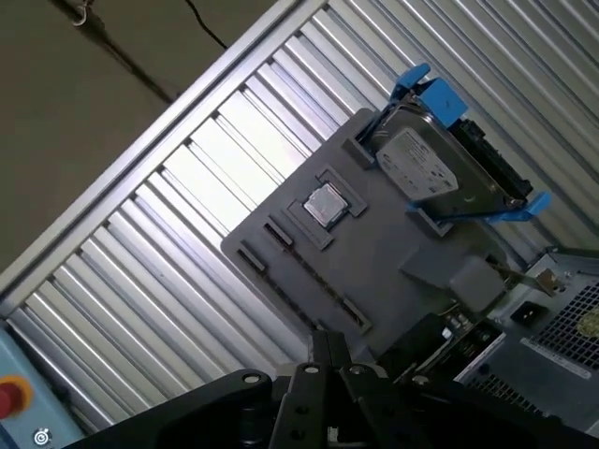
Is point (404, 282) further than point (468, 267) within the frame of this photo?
Yes

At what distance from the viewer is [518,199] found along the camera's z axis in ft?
0.734

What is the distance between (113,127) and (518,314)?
3.509 ft

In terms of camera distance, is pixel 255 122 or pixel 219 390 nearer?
pixel 219 390

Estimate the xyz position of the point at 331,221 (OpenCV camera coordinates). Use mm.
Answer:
(31, -7, 360)

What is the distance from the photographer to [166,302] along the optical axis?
37.8cm

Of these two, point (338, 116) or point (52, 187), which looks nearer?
point (338, 116)

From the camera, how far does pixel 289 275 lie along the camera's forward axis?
36.9 cm

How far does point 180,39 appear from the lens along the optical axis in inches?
40.42

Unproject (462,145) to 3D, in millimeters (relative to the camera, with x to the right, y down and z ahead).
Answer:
(101, -52, 228)

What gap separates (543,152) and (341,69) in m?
0.226

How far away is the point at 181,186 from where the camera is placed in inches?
14.84

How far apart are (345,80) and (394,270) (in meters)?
0.200

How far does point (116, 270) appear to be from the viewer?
0.377m

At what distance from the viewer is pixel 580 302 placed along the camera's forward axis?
1.007ft

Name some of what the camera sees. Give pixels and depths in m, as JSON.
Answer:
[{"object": "floor", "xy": [93, 112], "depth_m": 1.030}, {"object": "hard drive", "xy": [435, 168], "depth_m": 0.268}]

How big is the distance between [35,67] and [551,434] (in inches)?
52.31

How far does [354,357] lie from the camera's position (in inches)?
14.56
